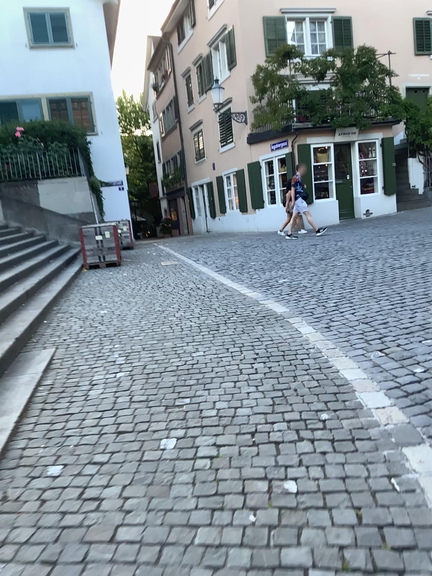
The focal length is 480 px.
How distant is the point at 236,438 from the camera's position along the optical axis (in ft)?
8.43

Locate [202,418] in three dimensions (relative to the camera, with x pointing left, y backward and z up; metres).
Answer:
(0.07, -2.84, -0.82)

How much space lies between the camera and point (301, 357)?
12.3ft

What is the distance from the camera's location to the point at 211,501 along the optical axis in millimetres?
2053

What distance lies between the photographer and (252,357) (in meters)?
3.84

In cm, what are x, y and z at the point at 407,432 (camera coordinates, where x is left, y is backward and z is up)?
(-101, -249, -79)

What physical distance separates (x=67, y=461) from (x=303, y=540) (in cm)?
130

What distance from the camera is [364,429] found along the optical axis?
100 inches

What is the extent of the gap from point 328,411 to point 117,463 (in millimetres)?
1231

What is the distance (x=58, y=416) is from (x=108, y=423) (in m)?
0.37

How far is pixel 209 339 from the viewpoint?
442 cm

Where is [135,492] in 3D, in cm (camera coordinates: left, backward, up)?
(36, -216, -96)

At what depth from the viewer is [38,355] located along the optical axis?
4.28 metres

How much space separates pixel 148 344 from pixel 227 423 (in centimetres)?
182

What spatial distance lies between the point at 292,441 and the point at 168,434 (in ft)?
2.27

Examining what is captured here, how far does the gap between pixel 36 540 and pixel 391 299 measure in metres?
4.09

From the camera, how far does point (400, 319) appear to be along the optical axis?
435 centimetres

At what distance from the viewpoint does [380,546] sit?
1.73 metres
